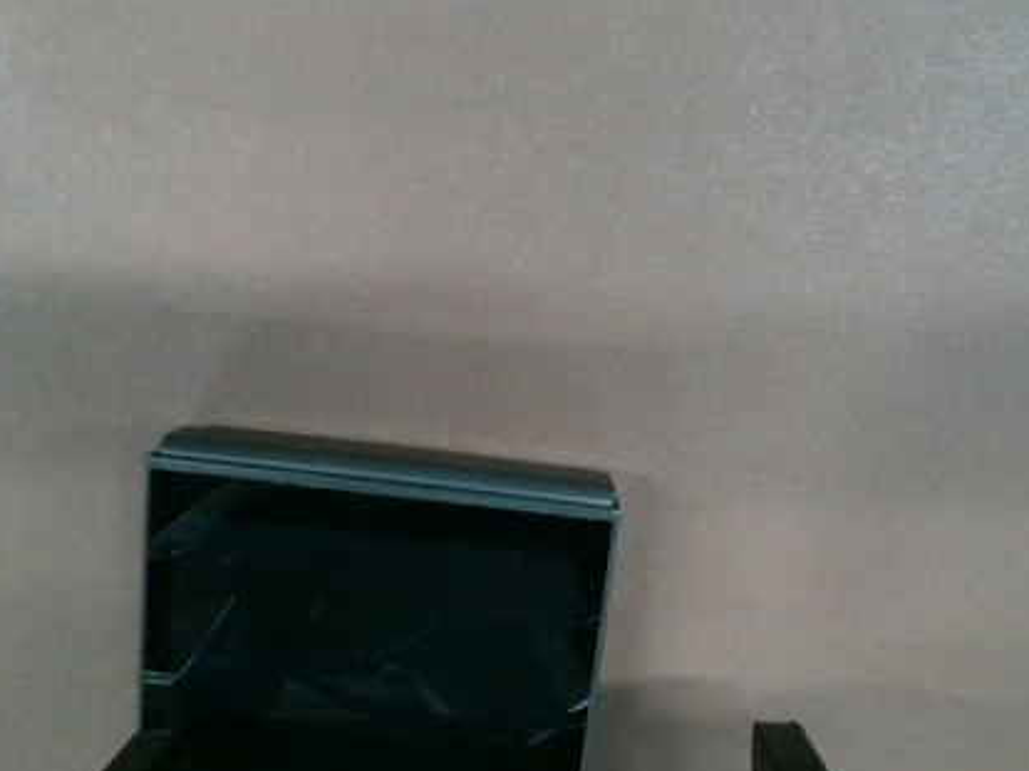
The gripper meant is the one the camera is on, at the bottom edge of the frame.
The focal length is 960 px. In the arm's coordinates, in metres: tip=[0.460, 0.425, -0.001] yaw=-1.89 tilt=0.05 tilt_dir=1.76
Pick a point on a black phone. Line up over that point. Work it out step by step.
Black phone: pixel (375, 690)
Going straight down, the gripper lands at: (470, 744)
Error right in the image ≈ -0.013 m
Error up in the image ≈ 0.015 m
Image right, in the arm's axes = (cos(yaw), sin(yaw)) = (cos(-1.89), sin(-1.89)) = (-0.314, -0.949)
Image up, in the arm's axes = (-sin(yaw), cos(yaw)) = (0.949, -0.314)
Move = error right × image right + error up × image up = -0.013 × (-0.314, -0.949) + 0.015 × (0.949, -0.314) = (0.018, 0.008) m
New position = tip + move = (0.460, 0.425) + (0.018, 0.008) = (0.478, 0.433) m
Length of the move = √(0.018² + 0.008²) = 0.01970 m
Lined up already (within 0.02 m)? 0.01970 < 0.02, so yes
